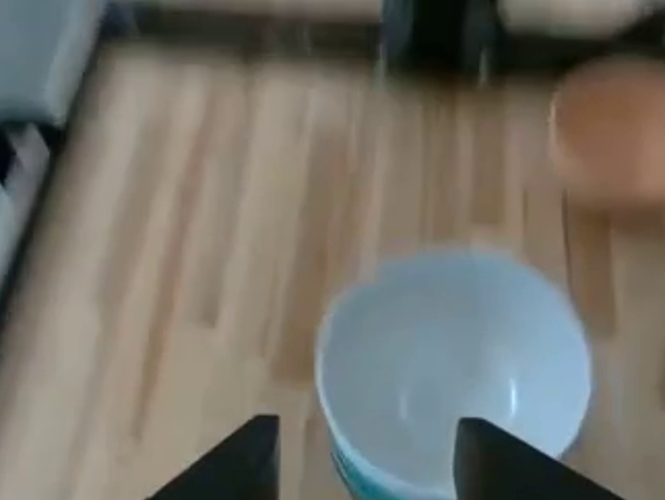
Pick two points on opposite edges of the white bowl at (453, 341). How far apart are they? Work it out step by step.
Physical size ≈ 16.1 cm
Opposite edges: (337, 454), (564, 296)
Size in pixels = √((564 − 337)² + (454 − 296)²) = 277 px
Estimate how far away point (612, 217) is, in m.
0.653
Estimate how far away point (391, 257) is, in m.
0.634
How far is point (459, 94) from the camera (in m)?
0.724
